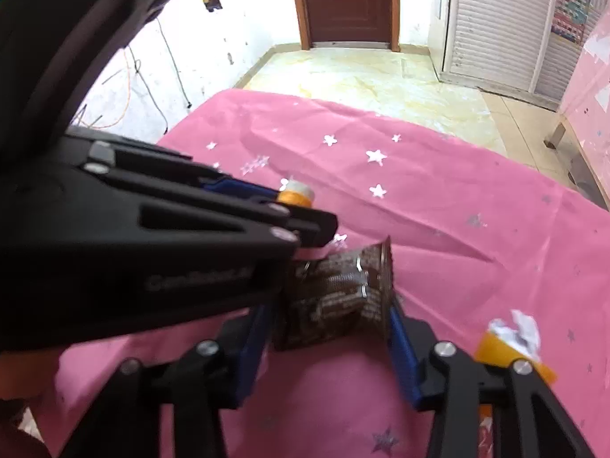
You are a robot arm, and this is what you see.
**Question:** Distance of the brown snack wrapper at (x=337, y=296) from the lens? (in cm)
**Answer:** About 11.6 centimeters

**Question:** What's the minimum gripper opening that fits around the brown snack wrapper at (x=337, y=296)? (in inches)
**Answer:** About 1.9 inches

